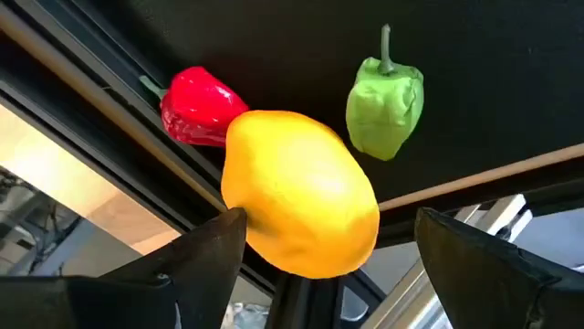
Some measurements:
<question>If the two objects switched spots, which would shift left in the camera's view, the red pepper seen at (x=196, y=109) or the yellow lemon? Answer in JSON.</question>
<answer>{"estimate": "the yellow lemon"}</answer>
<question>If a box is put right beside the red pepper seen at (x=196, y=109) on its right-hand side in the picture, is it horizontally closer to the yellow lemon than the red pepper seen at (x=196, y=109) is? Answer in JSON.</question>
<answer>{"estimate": "yes"}</answer>
